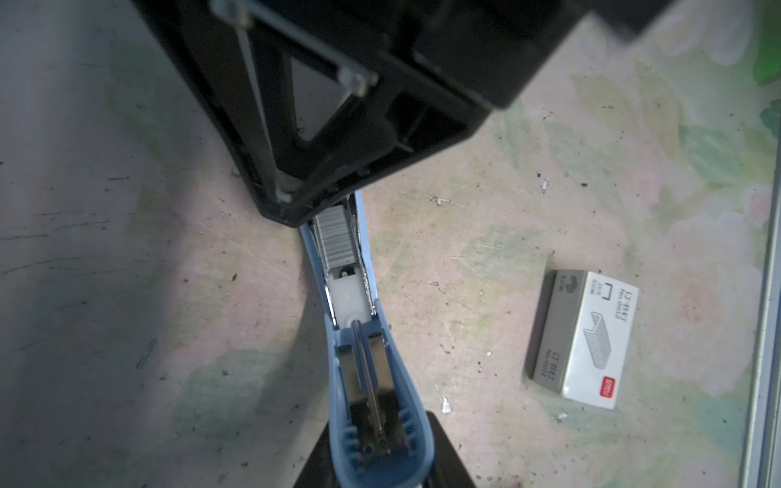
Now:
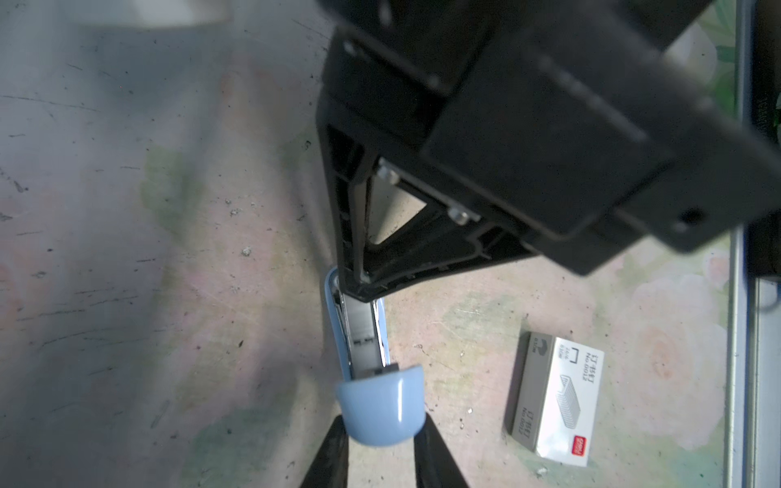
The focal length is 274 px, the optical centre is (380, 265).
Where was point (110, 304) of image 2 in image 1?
[78, 229]
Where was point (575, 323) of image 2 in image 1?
[604, 261]
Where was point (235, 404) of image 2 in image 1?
[230, 343]
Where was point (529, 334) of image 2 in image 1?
[554, 273]
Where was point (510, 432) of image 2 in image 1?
[531, 376]
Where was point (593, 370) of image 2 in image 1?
[626, 308]
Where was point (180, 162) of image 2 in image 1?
[152, 61]
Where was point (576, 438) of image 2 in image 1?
[605, 379]
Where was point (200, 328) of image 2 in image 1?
[187, 259]
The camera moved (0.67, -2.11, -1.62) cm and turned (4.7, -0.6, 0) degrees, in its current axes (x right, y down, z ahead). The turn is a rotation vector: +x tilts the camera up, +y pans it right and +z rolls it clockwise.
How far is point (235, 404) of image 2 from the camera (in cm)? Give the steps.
In image 1: (230, 343)
Lens distortion: small, but non-square pixels can throw off triangulation
Depth by eye ≈ 13.0 cm
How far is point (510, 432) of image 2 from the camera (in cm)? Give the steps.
In image 1: (531, 376)
Lens distortion: small, but non-square pixels can throw off triangulation
Depth by eye ≈ 14.8 cm
